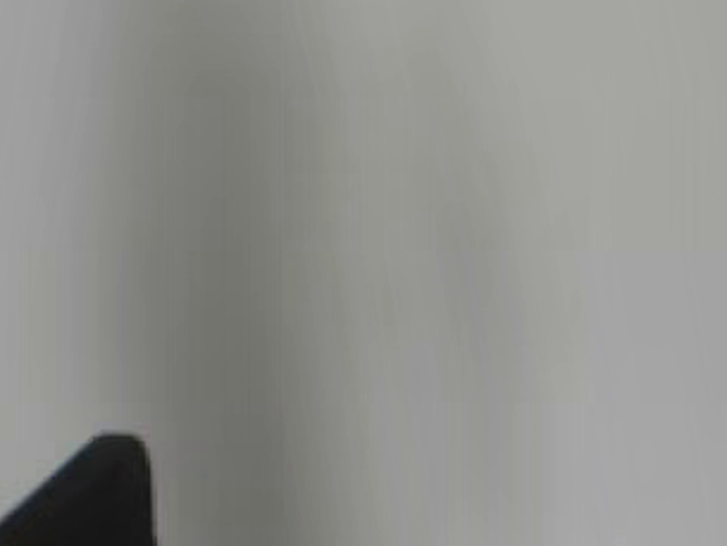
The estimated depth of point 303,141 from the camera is 407 millimeters.
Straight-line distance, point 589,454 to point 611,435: 9 millimeters.
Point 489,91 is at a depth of 402 millimeters.
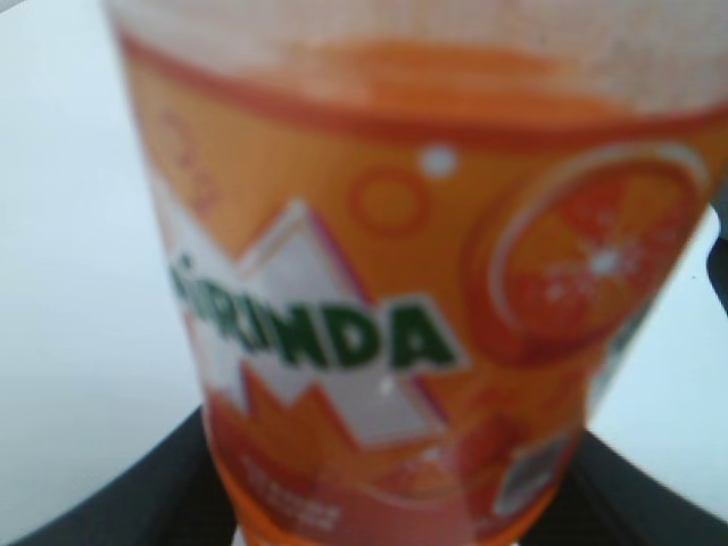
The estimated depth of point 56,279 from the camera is 258 millimeters.
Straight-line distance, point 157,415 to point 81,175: 171 millimeters.
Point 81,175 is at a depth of 317 millimeters.
